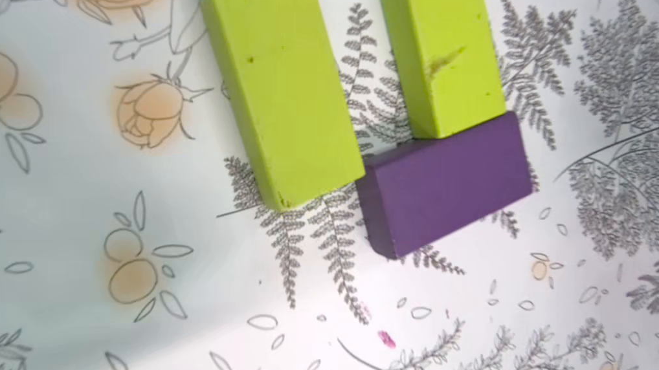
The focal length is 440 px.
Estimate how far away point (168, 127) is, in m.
0.124
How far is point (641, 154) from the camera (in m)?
0.198
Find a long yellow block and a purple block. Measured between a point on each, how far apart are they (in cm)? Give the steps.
Long yellow block: at (260, 13), depth ≈ 11.7 cm
Purple block: at (433, 185), depth ≈ 13.9 cm
Offset in the image plane ≈ 7.0 cm
Depth offset = 13.9 - 11.7 = 2.2 cm
Straight-line distance = √(offset in the image plane² + depth offset²) = √(7.0² + 2.2²) = 7.3 cm
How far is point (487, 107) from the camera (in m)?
0.146
